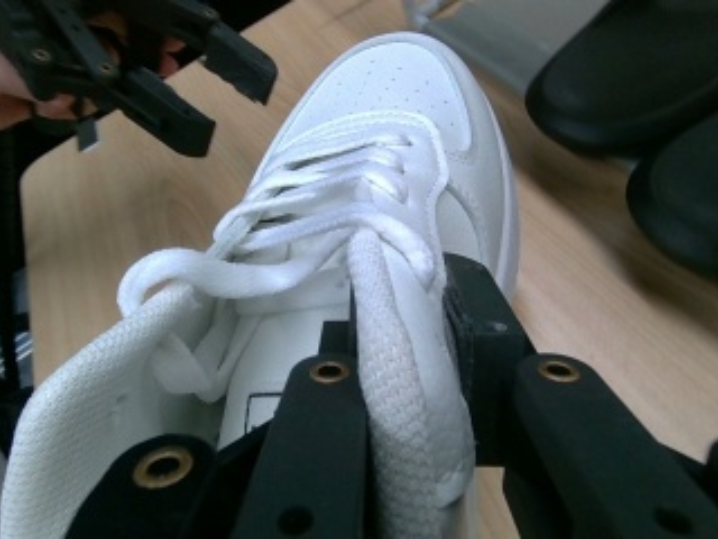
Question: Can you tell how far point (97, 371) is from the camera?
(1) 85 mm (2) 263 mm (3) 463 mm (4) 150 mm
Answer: 1

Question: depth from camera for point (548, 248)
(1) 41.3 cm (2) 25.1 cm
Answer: 2

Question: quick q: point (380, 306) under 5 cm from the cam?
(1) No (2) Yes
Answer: 1

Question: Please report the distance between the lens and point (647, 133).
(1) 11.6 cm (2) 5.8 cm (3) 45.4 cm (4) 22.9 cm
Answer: 4

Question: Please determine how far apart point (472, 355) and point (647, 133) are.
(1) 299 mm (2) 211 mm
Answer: 2

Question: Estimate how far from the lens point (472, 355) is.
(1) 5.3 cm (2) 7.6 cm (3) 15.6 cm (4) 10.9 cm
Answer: 2

